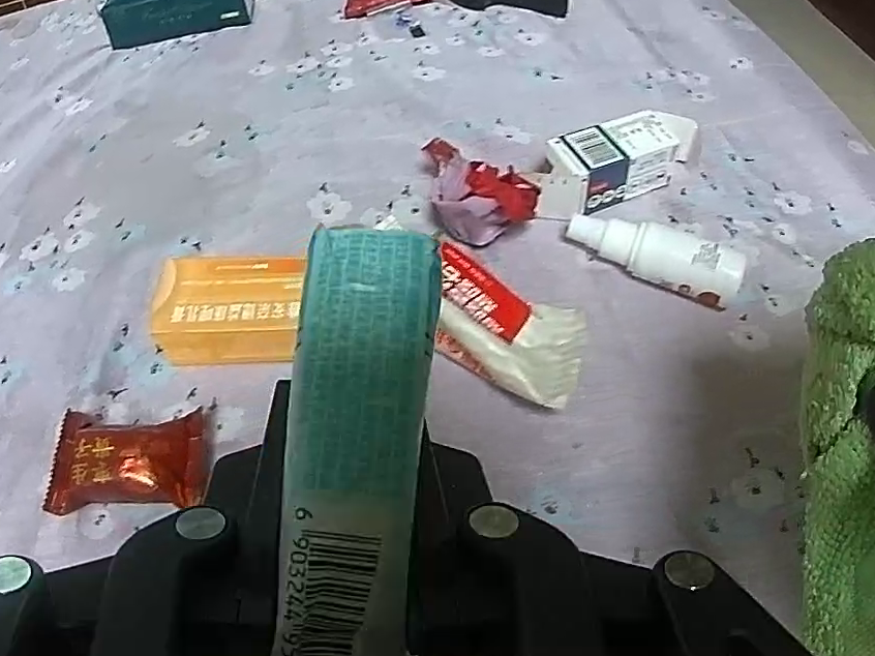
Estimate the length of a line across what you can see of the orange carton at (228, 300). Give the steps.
Real span ≈ 5.4 cm
Edge pixels: (228, 258), (228, 362)
Span in the image = 362 - 258 = 104 px
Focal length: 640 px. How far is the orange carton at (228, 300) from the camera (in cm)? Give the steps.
Distance = focal length · real span / span in the image = 640 · 5.4 / 104 = 33.2 cm
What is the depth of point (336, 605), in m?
0.072
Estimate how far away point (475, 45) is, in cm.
49.8
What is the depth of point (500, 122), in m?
0.419
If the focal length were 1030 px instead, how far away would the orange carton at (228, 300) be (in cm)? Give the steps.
Distance = focal length · real span / span in the image = 1030 · 5.4 / 104 = 53.5 cm
